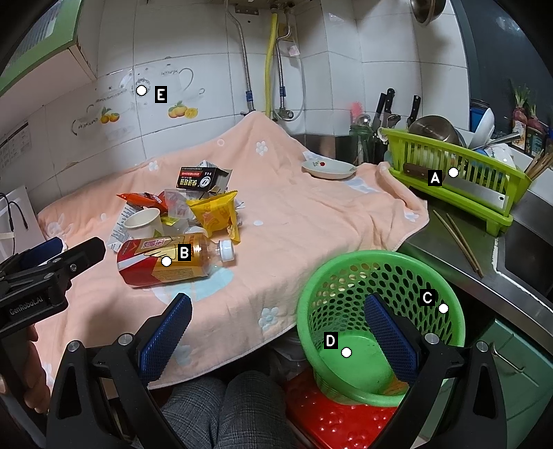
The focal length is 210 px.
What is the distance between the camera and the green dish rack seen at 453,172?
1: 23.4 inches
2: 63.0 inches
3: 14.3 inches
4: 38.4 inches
3
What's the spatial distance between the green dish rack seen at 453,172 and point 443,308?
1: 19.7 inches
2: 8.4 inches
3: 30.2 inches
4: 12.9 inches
4
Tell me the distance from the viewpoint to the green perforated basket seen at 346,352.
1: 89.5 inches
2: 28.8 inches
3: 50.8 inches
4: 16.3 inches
4
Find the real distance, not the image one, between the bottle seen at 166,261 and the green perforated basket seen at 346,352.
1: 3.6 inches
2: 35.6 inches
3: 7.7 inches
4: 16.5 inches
4
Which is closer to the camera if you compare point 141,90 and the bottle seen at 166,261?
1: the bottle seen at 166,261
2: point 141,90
1
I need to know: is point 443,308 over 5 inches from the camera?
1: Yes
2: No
1
